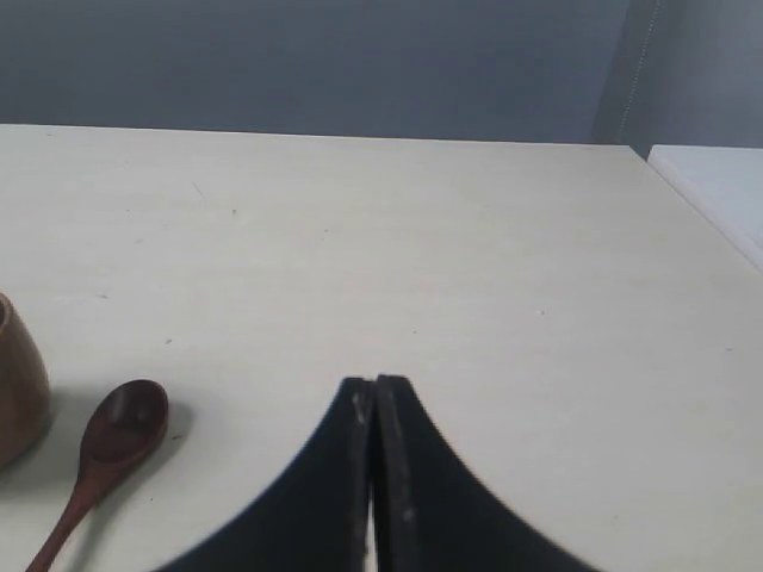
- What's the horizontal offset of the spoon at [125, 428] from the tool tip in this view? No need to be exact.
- 13 centimetres left.
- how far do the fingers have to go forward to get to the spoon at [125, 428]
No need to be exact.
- 16 centimetres.
